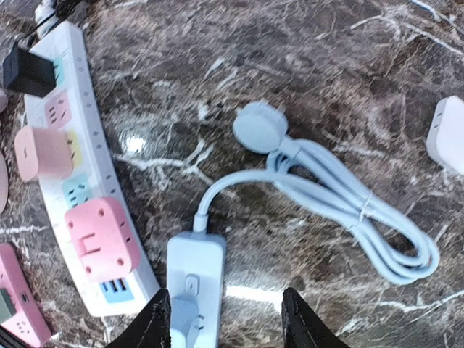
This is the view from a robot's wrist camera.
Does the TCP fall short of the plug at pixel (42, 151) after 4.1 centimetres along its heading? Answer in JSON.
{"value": true}
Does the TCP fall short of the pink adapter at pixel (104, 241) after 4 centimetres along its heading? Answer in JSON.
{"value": true}
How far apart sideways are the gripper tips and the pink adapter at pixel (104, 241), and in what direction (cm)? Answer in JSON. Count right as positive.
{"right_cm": -9.3}
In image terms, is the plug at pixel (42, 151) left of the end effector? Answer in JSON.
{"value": true}
